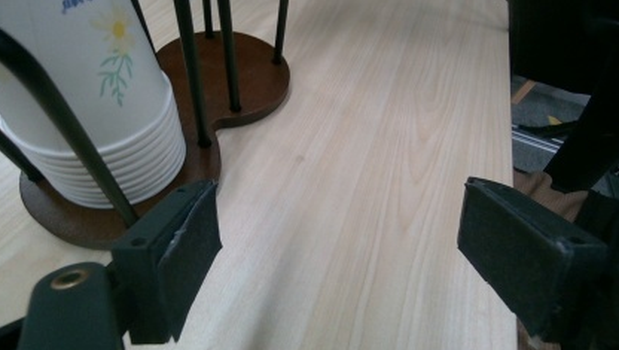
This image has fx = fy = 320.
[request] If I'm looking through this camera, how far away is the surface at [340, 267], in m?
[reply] ~0.182 meters
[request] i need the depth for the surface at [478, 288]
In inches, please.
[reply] ~7.3 inches
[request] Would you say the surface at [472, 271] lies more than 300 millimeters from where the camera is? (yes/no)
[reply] no
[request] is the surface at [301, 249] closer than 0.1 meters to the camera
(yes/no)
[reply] no
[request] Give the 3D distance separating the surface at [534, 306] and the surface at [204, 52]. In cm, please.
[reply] ~26.5 centimeters
